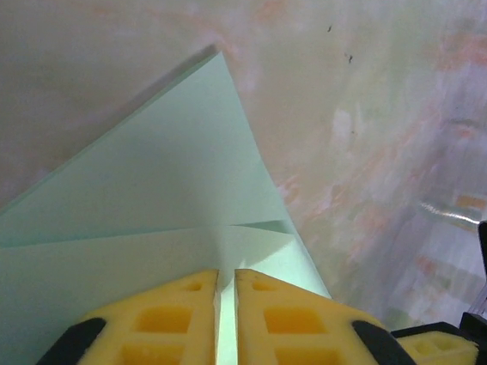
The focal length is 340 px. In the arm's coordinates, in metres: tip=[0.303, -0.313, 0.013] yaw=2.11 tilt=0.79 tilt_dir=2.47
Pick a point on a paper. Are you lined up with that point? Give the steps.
Paper: at (15, 298)
Going straight down, the gripper lands at: (226, 264)
Gap right in the image ≈ -0.051 m
Gap up in the image ≈ 0.014 m (measured parallel to the ground, though from here the point appears below the landing spot)
Image right, in the arm's axes = (cos(yaw), sin(yaw)) = (cos(2.11), sin(2.11)) = (-0.513, 0.858)
Image up, in the arm's axes = (-sin(yaw), cos(yaw)) = (-0.858, -0.513)
Move = gap right × image right + gap up × image up = -0.051 × (-0.513, 0.858) + 0.014 × (-0.858, -0.513) = (0.014, -0.051) m
Target = tip + move = (0.303, -0.313) + (0.014, -0.051) = (0.317, -0.364) m
Length of the move = √(0.014² + (-0.051)²) = 0.053 m
Lined up (within 0.02 m)? 0.053 ≥ 0.02, so no
